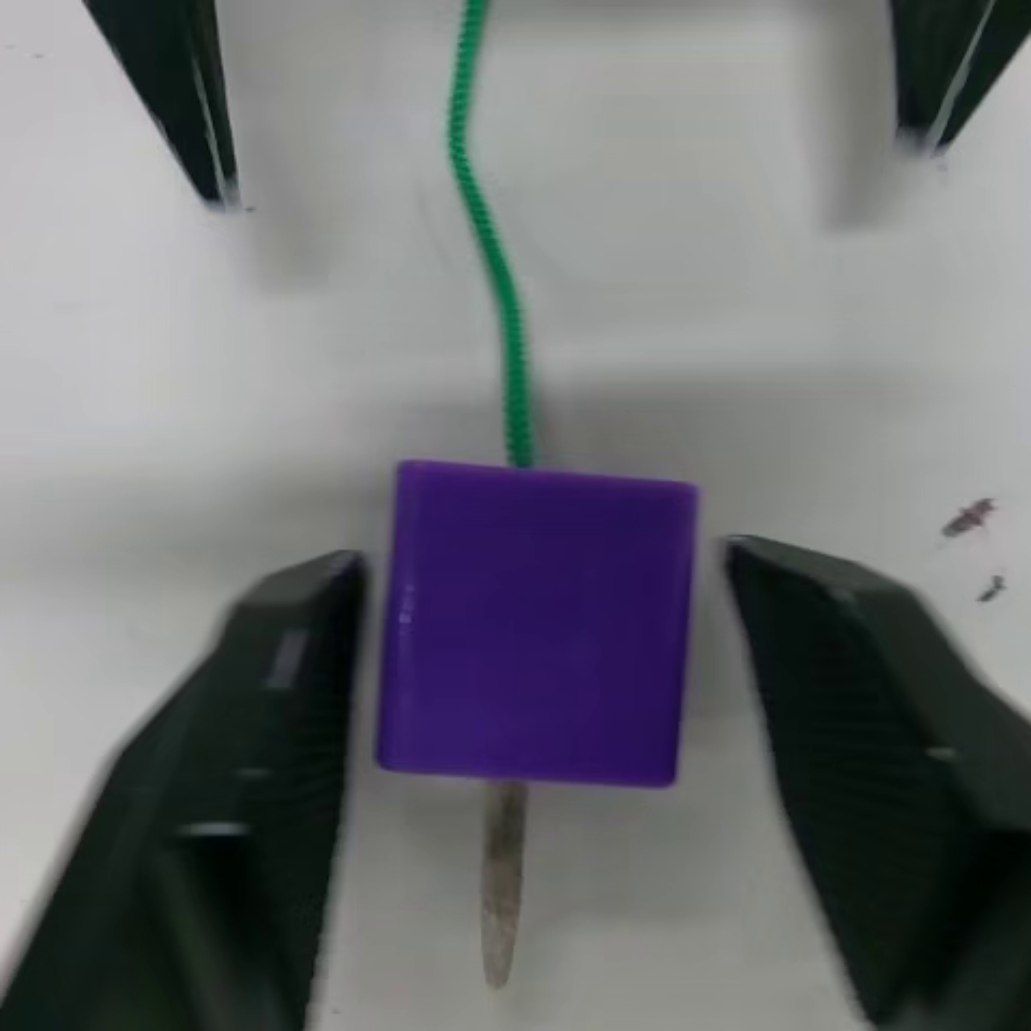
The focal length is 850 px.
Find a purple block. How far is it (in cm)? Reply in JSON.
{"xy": [540, 585], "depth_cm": 8.2}
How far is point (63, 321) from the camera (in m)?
0.104
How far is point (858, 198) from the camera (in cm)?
11.0
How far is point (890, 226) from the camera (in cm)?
11.0
